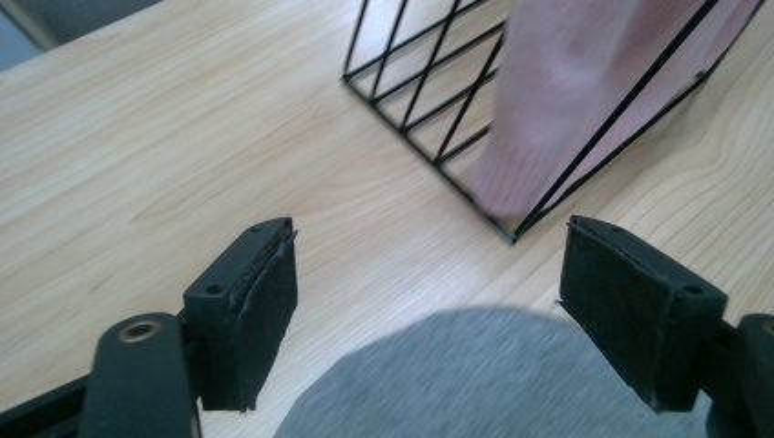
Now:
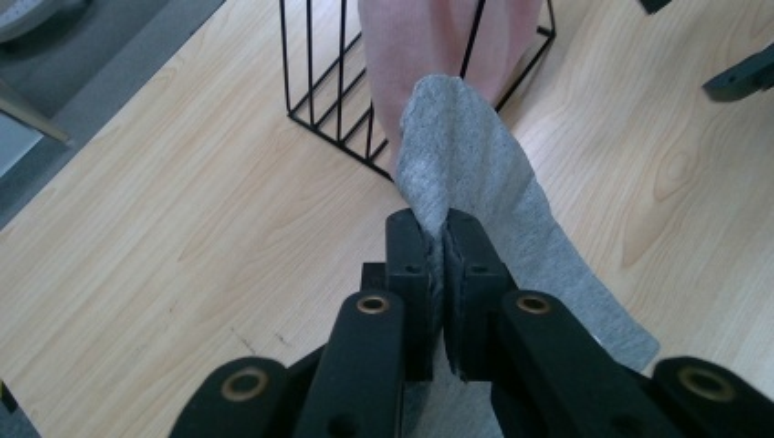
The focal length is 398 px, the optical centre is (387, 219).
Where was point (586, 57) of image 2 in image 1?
[748, 115]
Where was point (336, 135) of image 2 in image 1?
[403, 118]
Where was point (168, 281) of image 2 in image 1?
[107, 246]
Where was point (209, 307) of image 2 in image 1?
[151, 300]
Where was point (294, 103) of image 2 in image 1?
[357, 64]
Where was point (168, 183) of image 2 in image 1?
[157, 117]
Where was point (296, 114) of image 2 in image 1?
[354, 78]
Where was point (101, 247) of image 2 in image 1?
[31, 172]
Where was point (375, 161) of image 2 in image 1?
[447, 164]
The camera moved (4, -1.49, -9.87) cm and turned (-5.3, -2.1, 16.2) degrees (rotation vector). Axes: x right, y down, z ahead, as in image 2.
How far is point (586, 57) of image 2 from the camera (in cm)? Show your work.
Same point in image 1: (748, 115)
Lens distortion: small
Without the rotation = (748, 115) rotated by (5.3, 2.1, -16.2) degrees = (739, -37)
Shift in x = 739 - 586 = 153 px
Pixels from centre = 739 - 387 = 352 px
Depth = (focal length · move right - pixels from centre · move ahead) / shift = (398 · 4 - 352 · (-9.87)) / 153 = (1592 - (-3474.24)) / 153 = 5066.24 / 153 = 33.1 cm
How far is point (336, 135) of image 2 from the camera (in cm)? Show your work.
Same point in image 1: (403, 118)
Lens distortion: small
Without the rotation = (403, 118) rotated by (5.3, 2.1, -16.2) degrees = (383, 76)
Shift in y = 76 - 135 = -59 px
Pixels from centre = 76 - 219 = -143 px
Depth = (focal length · move down - pixels from centre · move ahead) / shift = (398 · (-1.49) - (-143) · (-9.87)) / (-59) = (-593.02 - 1411.41) / (-59) = -2004.43 / (-59) = 34.0 cm
